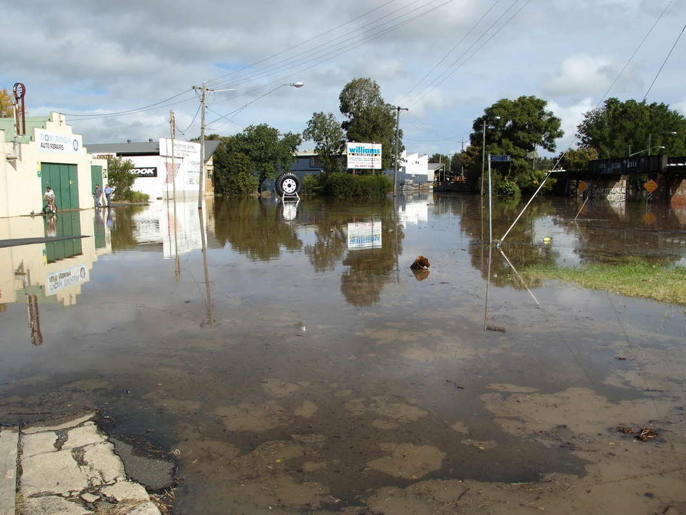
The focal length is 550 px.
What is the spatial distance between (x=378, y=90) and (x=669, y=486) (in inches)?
2510

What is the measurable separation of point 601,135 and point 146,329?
7731cm

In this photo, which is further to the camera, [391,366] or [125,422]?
[391,366]

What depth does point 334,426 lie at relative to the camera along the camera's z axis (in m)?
4.70

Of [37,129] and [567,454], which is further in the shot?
[37,129]

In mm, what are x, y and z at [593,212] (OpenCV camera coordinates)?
(15492, -2812, 33959)

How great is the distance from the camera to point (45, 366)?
6.13 meters

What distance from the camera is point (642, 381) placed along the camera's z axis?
5579 mm

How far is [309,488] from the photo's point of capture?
3.80 meters

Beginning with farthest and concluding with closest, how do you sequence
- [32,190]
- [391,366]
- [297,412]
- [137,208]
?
[137,208] > [32,190] > [391,366] > [297,412]

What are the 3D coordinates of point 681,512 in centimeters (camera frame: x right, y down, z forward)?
(215, 161, 347)

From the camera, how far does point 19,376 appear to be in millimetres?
5803

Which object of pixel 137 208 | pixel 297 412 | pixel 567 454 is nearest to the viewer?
pixel 567 454

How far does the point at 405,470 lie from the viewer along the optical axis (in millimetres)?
4006

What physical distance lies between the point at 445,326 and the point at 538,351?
1427 mm

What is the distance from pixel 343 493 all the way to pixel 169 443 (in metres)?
1.52

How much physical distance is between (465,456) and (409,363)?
6.74ft

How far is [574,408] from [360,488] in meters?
2.31

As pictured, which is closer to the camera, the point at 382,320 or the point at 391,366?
the point at 391,366

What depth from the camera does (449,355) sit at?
641 cm

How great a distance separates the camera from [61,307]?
29.2 ft

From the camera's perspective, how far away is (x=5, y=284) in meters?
10.7

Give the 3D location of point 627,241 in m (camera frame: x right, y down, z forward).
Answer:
(8.93, -0.50, 17.25)
